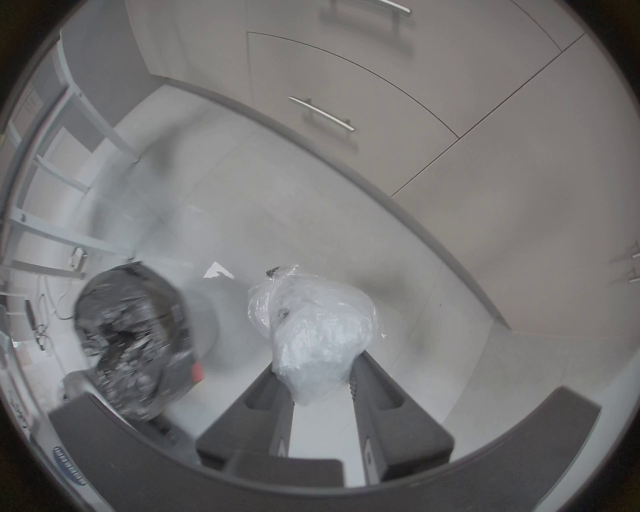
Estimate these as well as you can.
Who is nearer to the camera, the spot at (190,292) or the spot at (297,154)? the spot at (190,292)
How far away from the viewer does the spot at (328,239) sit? 479 mm
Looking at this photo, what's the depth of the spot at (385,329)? 472 mm
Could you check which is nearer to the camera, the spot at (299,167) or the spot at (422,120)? the spot at (422,120)
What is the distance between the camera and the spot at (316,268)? 462 mm
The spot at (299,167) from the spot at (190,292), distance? 476 mm
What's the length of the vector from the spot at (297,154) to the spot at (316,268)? 366 mm
